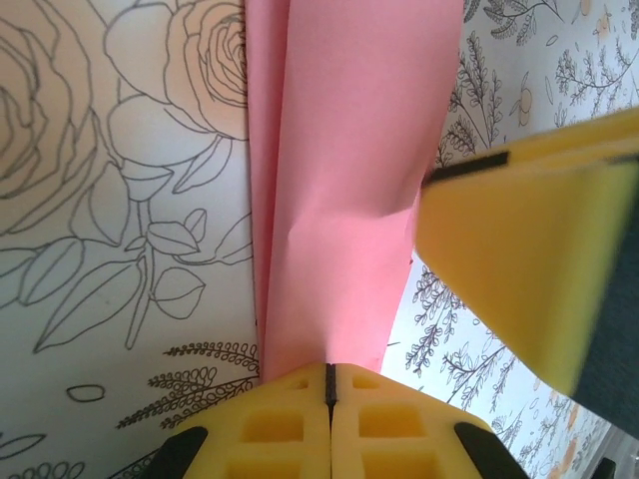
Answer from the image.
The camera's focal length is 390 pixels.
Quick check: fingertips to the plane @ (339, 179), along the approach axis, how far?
0.008 meters

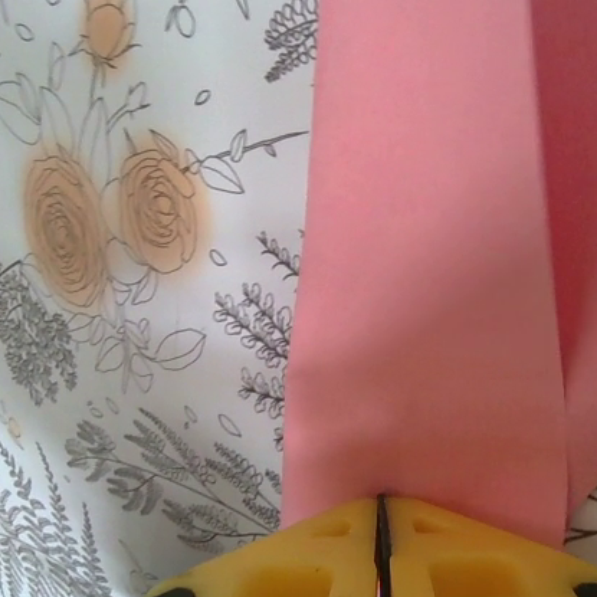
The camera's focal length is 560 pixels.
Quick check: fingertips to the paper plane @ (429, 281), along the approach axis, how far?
0.005 meters

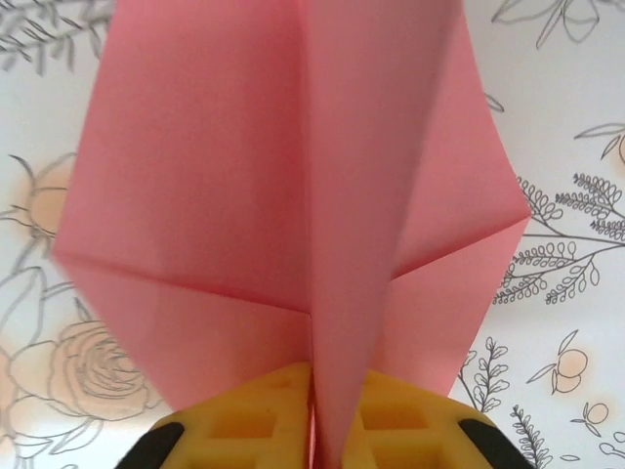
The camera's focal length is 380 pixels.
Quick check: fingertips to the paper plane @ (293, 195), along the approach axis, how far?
0.008 meters

